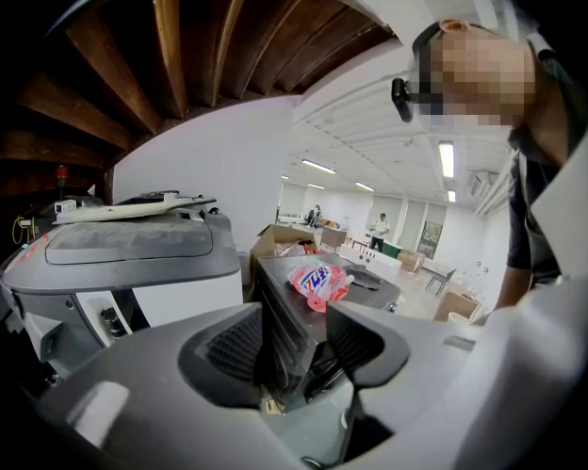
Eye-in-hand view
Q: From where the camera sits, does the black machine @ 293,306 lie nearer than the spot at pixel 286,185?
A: Yes
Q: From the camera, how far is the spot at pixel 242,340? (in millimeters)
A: 85 millimeters
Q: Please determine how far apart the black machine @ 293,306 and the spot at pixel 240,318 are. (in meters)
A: 0.386 meters
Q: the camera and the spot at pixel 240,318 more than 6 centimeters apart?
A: Yes
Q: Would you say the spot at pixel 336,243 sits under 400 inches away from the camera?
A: Yes
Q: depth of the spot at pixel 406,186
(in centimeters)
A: 387.2 centimeters
